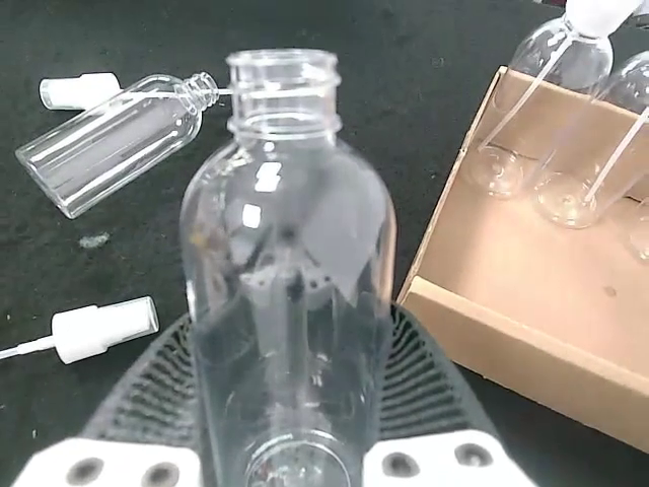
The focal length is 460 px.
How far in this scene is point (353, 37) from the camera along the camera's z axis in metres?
0.327

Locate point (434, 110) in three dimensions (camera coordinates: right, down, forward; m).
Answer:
(0.075, -0.083, 0.299)

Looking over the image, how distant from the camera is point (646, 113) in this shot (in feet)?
0.674

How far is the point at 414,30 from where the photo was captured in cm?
33.4

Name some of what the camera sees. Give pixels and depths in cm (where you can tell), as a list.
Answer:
- bottle [290, 254]
- box floor [569, 305]: 23.5 cm

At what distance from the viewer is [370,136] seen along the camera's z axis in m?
0.284

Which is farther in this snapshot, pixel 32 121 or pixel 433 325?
pixel 32 121

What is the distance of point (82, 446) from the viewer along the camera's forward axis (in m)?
0.096

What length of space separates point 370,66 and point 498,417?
229mm

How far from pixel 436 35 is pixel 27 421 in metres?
0.336

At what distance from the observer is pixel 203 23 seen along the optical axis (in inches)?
12.78

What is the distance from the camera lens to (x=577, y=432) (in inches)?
8.18

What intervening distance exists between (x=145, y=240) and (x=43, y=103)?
12.1 cm

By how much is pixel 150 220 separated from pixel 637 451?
260mm

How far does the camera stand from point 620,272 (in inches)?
9.62

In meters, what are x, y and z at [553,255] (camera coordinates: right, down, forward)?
(0.126, 0.009, 0.249)

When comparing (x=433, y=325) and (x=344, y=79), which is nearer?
(x=433, y=325)
